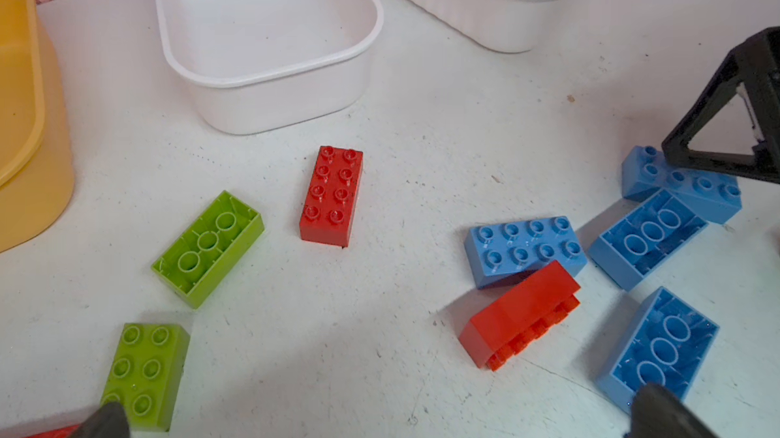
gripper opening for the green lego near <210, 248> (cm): 3.7
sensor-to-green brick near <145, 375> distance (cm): 22.7
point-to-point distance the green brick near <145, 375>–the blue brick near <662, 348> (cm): 27.6
